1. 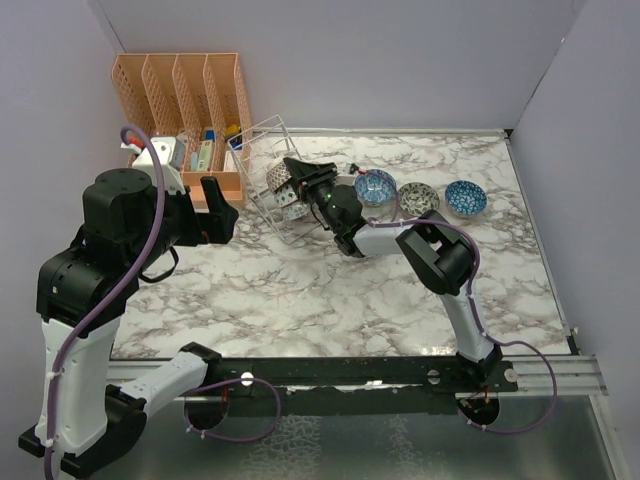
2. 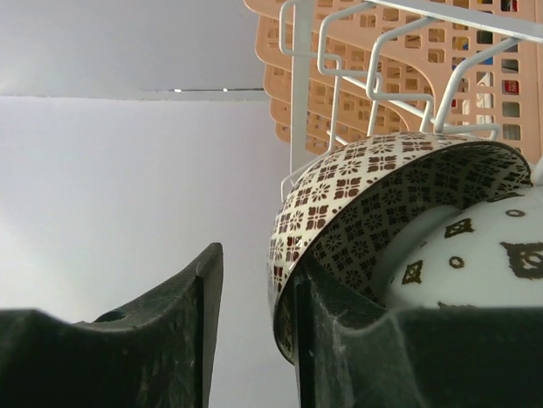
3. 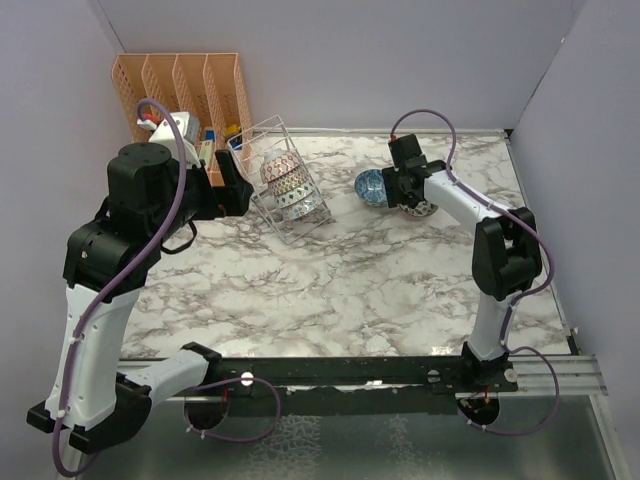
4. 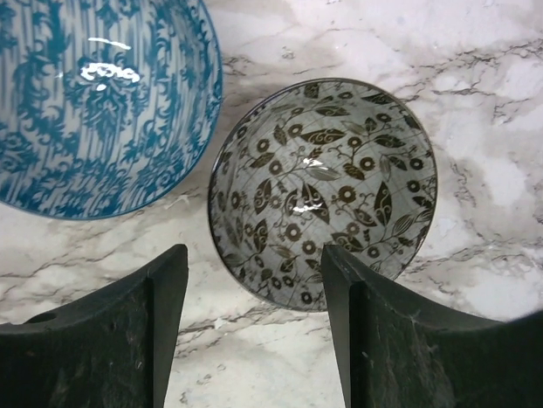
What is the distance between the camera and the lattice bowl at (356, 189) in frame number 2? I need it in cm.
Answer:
11.3 cm
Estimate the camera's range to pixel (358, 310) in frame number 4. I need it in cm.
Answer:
9.2 cm
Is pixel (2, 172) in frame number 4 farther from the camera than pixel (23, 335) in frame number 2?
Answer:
yes
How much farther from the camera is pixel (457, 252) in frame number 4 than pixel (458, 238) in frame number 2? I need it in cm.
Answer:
14.7 cm
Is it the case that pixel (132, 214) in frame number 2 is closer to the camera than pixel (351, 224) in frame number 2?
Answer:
no
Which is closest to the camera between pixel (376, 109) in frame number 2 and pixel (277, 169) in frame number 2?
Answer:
pixel (376, 109) in frame number 2
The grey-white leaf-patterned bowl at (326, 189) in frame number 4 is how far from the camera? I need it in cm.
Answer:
21.5 cm
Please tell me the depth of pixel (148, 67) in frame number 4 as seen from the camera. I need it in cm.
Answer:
17.4 cm
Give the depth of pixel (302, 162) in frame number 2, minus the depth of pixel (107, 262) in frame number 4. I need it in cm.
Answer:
7.8 cm
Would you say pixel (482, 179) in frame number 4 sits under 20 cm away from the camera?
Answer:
no
